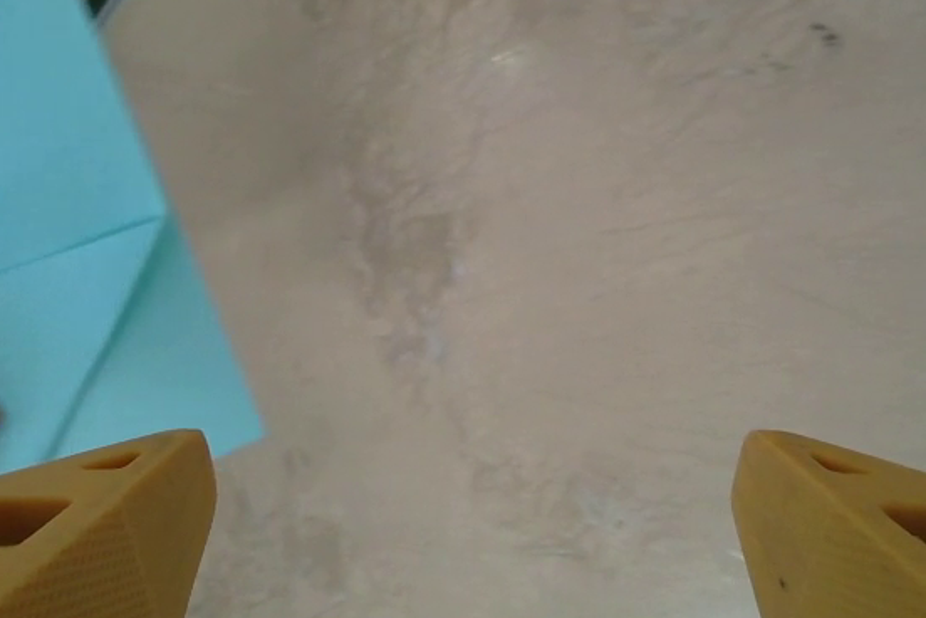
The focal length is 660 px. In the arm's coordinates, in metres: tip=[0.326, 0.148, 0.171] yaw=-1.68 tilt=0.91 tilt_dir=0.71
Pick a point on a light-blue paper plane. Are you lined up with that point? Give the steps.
Light-blue paper plane: at (76, 309)
Where the gripper would land if it went straight down: (822, 366)
Offset right in the picture ≈ -0.209 m
Offset up in the picture ≈ 0.016 m
Picture right, in the arm's axes = (cos(yaw), sin(yaw)) = (cos(-1.68), sin(-1.68)) = (-0.109, -0.994)
Picture up, in the arm's axes = (-sin(yaw), cos(yaw)) = (0.994, -0.109)
Move = offset right * picture right + offset up * picture up = -0.209 * (-0.109, -0.994) + 0.016 * (0.994, -0.109) = (0.039, 0.206) m
New position = tip + move = (0.326, 0.148) + (0.039, 0.206) = (0.365, 0.354) m
Length of the move = sqrt(0.039^2 + 0.206^2) = 0.210 m
Lined up (within 0.02 m)? 0.210 >= 0.02, so no
